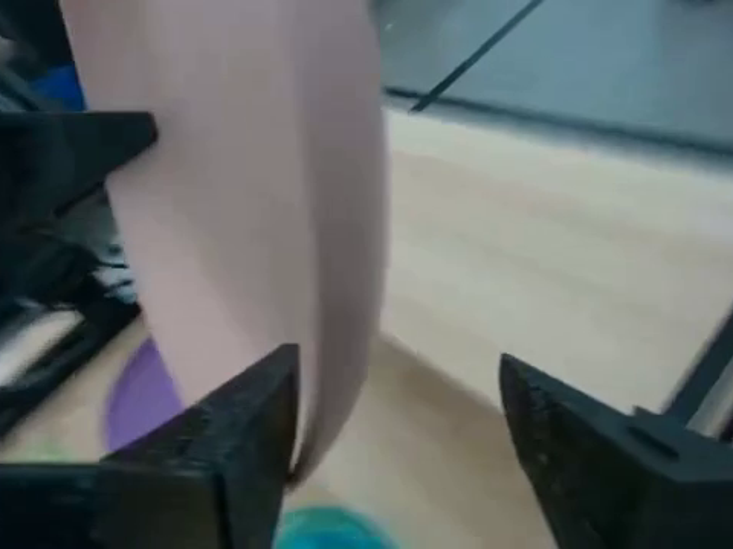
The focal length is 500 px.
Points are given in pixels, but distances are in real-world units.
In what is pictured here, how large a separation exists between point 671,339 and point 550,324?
0.179 ft

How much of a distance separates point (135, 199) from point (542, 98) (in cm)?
192.7

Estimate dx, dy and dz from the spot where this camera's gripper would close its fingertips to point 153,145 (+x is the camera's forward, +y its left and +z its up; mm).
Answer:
(88, 93, 72)

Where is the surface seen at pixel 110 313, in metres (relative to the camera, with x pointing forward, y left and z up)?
(0.628, 0.335, -0.051)

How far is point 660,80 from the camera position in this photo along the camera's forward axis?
67.39 inches

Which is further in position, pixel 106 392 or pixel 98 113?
pixel 106 392

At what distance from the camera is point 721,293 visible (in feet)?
0.803

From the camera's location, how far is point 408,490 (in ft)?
1.252

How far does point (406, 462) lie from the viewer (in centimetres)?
39.5

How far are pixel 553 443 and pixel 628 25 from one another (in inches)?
93.51

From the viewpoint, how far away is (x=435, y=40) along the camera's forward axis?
2.454 metres

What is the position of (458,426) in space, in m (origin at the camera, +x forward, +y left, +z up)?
(0.400, -0.074, -0.123)

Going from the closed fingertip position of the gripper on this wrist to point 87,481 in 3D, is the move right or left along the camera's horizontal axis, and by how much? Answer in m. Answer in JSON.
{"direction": "left", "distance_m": 0.026}

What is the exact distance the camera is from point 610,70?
183.6cm

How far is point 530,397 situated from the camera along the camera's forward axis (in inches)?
3.57

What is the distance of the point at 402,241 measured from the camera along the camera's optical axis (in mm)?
344

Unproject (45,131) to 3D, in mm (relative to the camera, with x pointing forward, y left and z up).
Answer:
(189, 128, 57)

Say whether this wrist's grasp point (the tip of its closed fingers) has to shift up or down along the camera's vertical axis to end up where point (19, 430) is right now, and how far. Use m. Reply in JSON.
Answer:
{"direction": "down", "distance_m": 0.171}

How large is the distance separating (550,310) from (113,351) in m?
0.544

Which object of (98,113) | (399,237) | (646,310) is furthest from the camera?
(399,237)

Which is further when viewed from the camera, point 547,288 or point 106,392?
point 106,392

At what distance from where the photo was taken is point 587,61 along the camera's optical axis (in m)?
1.920

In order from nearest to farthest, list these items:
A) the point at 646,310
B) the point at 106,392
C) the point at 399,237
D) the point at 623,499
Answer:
the point at 623,499 < the point at 646,310 < the point at 399,237 < the point at 106,392

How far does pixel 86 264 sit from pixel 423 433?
1.638ft

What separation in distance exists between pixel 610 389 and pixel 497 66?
2.157m

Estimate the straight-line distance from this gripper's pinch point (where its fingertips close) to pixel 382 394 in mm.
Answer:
345

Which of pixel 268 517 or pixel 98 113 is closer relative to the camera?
pixel 268 517
